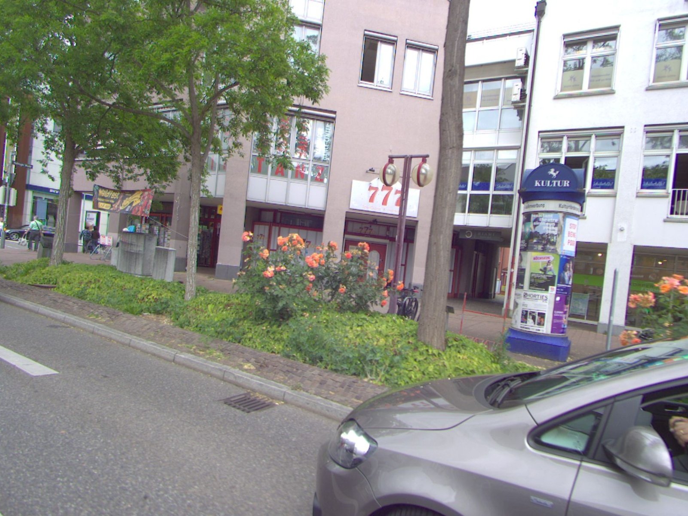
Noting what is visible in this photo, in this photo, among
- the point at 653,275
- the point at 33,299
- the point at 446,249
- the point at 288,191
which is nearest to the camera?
the point at 446,249

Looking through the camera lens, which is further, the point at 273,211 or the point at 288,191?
the point at 273,211

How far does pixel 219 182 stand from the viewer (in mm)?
18131

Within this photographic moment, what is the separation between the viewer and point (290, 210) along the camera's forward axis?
1970cm

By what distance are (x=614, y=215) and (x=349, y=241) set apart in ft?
37.3

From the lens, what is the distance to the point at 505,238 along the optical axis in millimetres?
21488

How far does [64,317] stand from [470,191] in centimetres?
1513

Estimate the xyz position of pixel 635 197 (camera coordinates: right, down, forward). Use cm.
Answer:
(970, -194, 1383)

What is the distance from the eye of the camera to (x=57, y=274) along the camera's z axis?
10.2m

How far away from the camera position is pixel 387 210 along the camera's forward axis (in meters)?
18.3

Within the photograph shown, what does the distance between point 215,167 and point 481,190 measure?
1126cm

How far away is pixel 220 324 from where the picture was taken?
22.2 feet

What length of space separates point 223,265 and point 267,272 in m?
11.8

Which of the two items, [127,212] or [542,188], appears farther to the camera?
[127,212]

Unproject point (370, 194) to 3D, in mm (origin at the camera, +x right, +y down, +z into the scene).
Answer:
(1168, -2632, 18198)

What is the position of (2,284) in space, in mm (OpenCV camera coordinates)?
(-7653, 581, 9805)

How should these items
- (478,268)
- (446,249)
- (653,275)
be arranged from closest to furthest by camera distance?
(446,249) → (653,275) → (478,268)

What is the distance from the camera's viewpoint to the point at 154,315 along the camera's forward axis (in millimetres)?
7972

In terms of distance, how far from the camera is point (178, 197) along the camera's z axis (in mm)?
18658

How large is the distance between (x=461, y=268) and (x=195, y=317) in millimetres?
17557

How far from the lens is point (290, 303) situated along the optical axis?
247 inches

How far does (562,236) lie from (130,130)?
10598 millimetres

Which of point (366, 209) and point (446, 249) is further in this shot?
point (366, 209)
